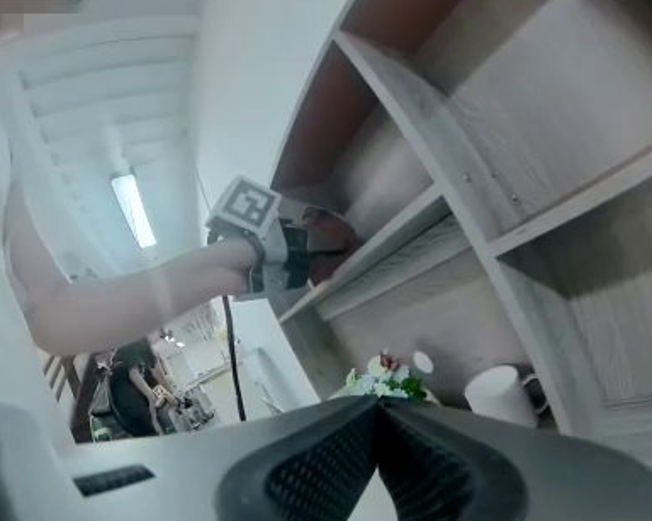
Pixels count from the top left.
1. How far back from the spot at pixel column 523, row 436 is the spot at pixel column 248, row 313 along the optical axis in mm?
1753
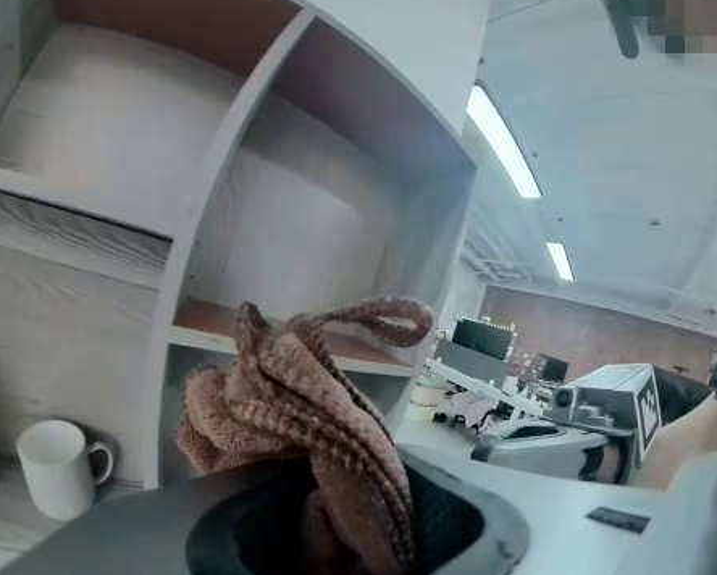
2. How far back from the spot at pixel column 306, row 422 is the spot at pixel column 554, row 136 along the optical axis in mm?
1600
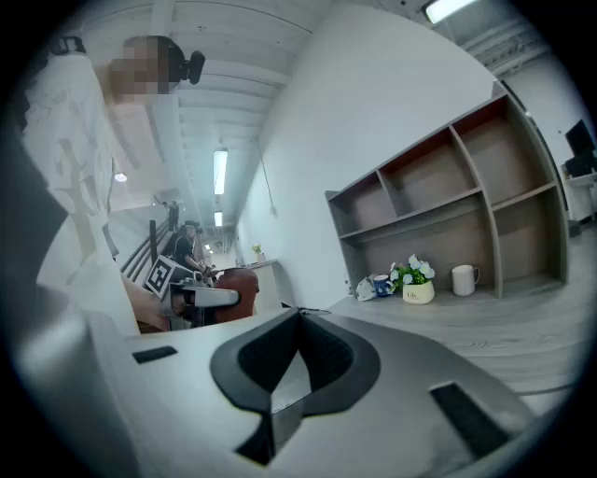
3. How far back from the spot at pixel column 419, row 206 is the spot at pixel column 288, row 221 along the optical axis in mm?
979
